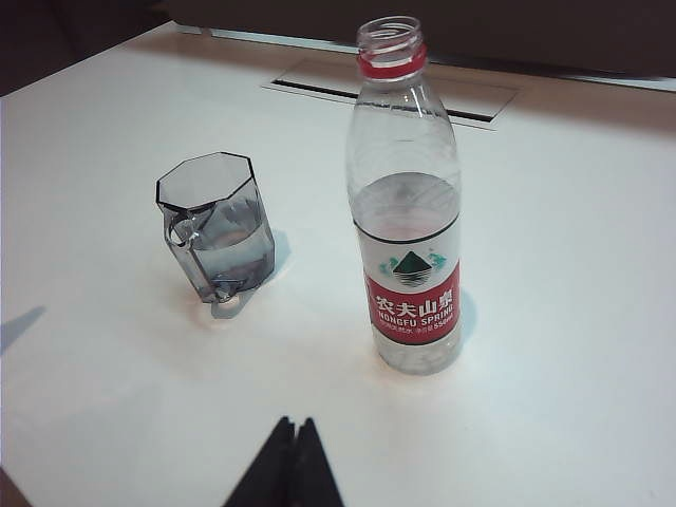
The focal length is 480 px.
Taking depth into account, point (482, 311) and the bottle @ (407, 211) are 172mm apart.
Relative to the camera, point (199, 461) sits at a depth of 319mm.
Looking at point (580, 162) and the bottle @ (407, 211), what sits nearer the lens is the bottle @ (407, 211).
The camera is separated from point (1, 261) by 528mm.
The distance separating point (218, 269) and point (1, 261) is roughly 301mm.
